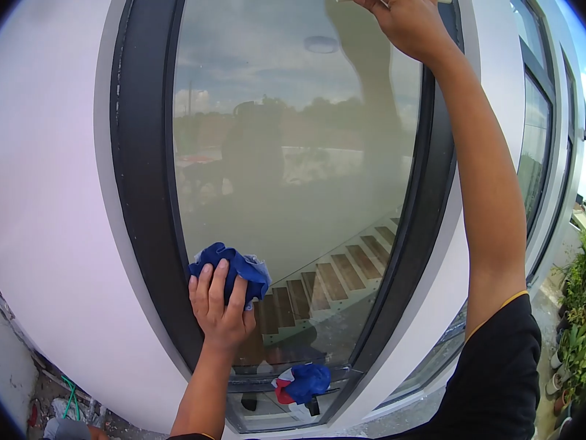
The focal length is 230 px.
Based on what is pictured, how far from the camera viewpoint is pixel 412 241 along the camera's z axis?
33.2 centimetres

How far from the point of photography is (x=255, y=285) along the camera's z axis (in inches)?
11.96

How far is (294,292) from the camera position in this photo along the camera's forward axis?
3493 millimetres

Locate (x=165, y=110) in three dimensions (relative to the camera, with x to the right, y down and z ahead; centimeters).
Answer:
(-14.2, -12.1, 20.0)

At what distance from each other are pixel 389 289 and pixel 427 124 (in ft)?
0.951

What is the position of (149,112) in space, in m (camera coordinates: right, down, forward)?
(-0.159, -0.118, 0.190)

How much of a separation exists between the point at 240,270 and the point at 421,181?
0.286m

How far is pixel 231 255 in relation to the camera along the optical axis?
0.275m

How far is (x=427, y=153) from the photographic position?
10.80 inches

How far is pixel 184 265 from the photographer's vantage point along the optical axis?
288 millimetres

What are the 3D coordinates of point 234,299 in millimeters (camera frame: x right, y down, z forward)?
(-76, 105, 278)

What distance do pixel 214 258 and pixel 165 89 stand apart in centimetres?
22.4

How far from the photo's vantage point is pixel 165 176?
0.229m

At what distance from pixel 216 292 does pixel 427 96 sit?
15.82 inches

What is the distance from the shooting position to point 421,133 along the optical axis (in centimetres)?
27.2

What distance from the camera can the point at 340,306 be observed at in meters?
2.958
